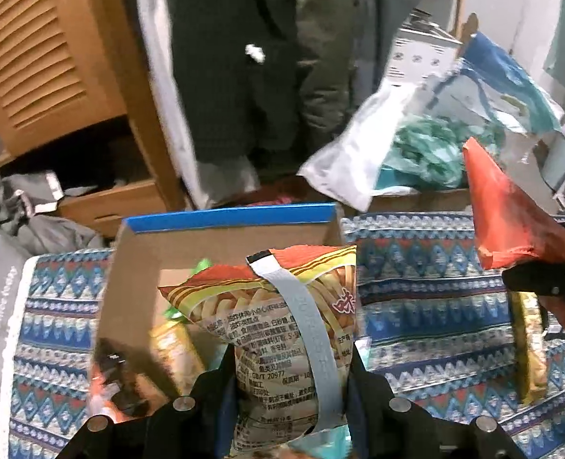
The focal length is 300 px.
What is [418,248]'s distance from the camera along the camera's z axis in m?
0.370

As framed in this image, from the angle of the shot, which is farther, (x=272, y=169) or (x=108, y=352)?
(x=272, y=169)

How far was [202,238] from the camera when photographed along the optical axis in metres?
0.319

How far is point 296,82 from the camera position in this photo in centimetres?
47.6

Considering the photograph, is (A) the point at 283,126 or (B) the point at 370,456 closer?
(B) the point at 370,456

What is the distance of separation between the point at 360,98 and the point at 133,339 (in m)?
0.511

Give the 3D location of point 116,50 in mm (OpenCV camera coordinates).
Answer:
(-323, -365, 439)

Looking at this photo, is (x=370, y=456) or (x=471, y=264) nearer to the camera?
(x=370, y=456)

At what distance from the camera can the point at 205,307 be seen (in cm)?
9.2

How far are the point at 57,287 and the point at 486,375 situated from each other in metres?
0.622

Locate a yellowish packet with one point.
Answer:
(528, 346)

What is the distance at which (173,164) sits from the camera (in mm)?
758

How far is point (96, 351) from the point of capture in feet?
0.678

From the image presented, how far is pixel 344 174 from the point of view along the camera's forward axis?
50.5cm

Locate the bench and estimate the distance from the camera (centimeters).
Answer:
(435, 294), 33.6 centimeters

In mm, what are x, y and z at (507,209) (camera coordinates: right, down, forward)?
(113, -14, 118)

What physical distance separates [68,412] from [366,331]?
0.404 m

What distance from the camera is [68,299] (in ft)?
1.148
